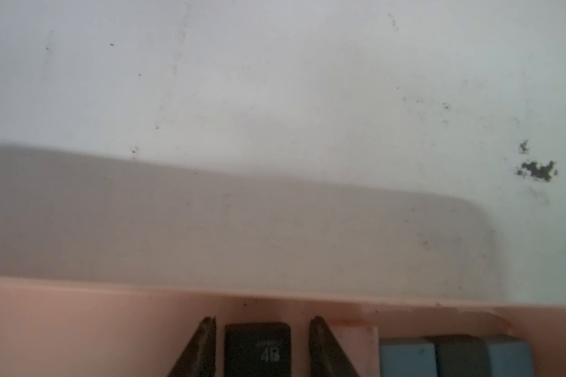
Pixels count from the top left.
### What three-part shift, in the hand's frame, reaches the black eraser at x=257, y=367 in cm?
The move is 0.2 cm left, 0.4 cm down and 0.9 cm back.

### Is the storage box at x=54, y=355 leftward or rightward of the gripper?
Left, no doubt.

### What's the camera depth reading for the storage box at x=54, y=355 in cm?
9.1 cm or so.

